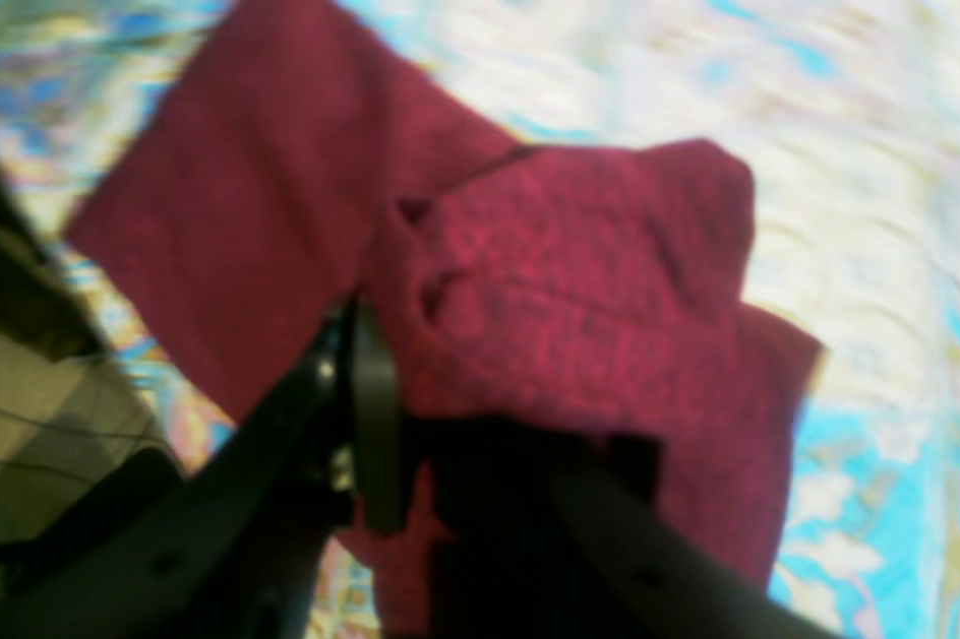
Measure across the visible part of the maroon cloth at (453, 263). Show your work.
True span ≈ 30.0 cm
Opposite edges: (124, 159), (807, 376)
Span in the image = √((807 - 124)² + (376 - 159)²) = 717 px
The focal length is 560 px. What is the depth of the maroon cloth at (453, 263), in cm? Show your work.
Depth = focal length · true span / span in the image = 560 · 30.0 / 717 = 23.4 cm
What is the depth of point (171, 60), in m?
0.274
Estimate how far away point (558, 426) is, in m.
0.087
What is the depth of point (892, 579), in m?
0.165
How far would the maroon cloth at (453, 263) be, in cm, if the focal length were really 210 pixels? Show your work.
Depth = focal length · true span / span in the image = 210 · 30.0 / 717 = 8.8 cm
